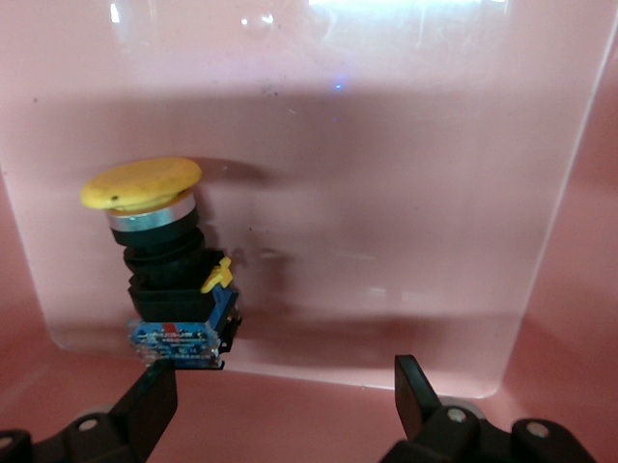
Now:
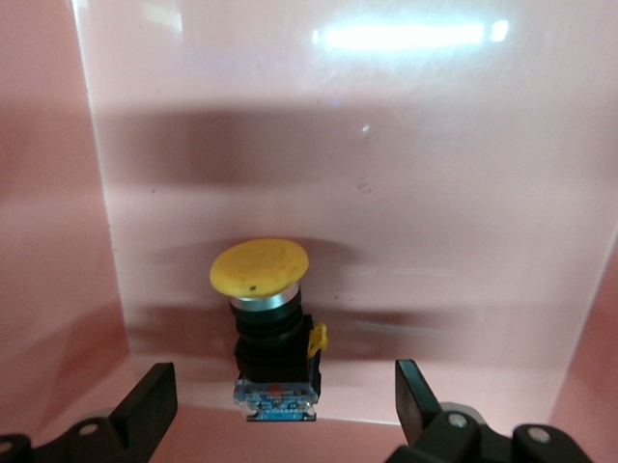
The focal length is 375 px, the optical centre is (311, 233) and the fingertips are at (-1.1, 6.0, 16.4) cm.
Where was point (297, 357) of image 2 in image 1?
[190, 291]
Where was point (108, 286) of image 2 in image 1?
[3, 217]
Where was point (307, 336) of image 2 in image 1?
[208, 270]
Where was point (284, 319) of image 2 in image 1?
[170, 245]
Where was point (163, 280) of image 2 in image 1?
[62, 210]
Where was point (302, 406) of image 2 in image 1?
[205, 352]
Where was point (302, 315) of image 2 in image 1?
[201, 246]
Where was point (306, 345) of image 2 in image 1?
[204, 279]
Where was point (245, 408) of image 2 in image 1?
[143, 353]
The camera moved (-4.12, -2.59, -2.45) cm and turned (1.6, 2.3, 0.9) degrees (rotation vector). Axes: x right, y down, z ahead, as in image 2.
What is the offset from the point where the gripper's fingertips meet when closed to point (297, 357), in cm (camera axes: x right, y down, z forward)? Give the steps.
In image 1: (190, 291)
Lens distortion: small
With the camera's turn undone = (190, 291) rotated by (-1.6, -2.3, -0.9) degrees = (174, 305)
Disparity in x = 174 − 297 = -123 px
Pixels from centre = 174 − 311 = -137 px
Depth = (focal length × move right − pixels from centre × move ahead) / disparity = (375 × (-4.12) − (-137) × (-2.45)) / (-123) = (-1545 − 335.65) / (-123) = -1880.65 / (-123) = 15.3 cm
Right of the camera = (x − centre x) × depth / focal length = (297 − 311) × 15.3 / 375 = -0.6 cm
Down from the camera = (y − centre y) × depth / focal length = (357 − 233) × 15.3 / 375 = 5.1 cm
From the fingertips = (right, down, depth) − fingertips = (-0.6, 5.1, 15.3) − (-1.1, 6.0, 16.4) = (0.5, -0.9, -1.1) cm
Between the fingers? yes
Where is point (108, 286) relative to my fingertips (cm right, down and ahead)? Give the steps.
In image 1: (3, 217)
Lens distortion: small
With the camera's turn undone = (3, 217) rotated by (-1.6, -2.3, -0.9) degrees = (-23, 232)
Disparity in x = -23 − 108 = -131 px
Pixels from centre = -23 − 311 = -334 px
Depth = (focal length × move right − pixels from centre × move ahead) / disparity = (375 × (-4.12) − (-334) × (-2.45)) / (-131) = (-1545 − 818.3) / (-131) = -2363.3 / (-131) = 18.0 cm
Right of the camera = (x − centre x) × depth / focal length = (108 − 311) × 18.0 / 375 = -9.7 cm
Down from the camera = (y − centre y) × depth / focal length = (286 − 233) × 18.0 / 375 = 2.5 cm
From the fingertips = (right, down, depth) − fingertips = (-9.7, 2.5, 18.0) − (-1.1, 6.0, 16.4) = (-8.6, -3.5, 1.6) cm
Between the fingers? no
